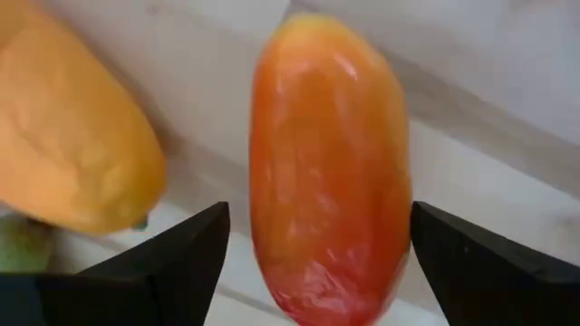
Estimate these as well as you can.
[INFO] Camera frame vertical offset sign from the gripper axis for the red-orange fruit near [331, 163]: up
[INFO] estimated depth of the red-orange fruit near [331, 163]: 8.8 cm
